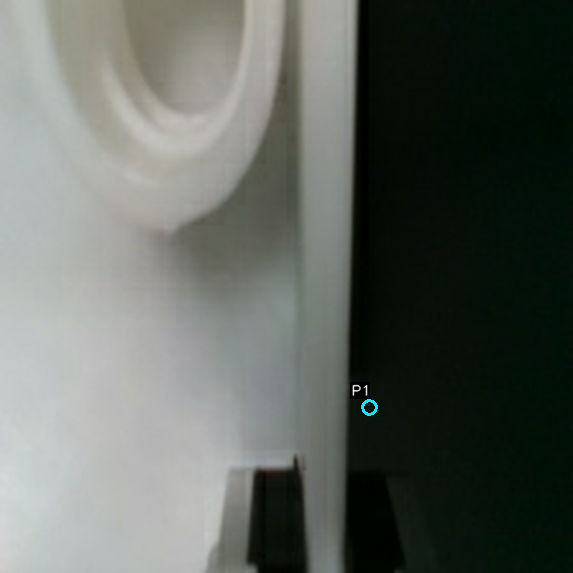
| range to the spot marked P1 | 0.12m |
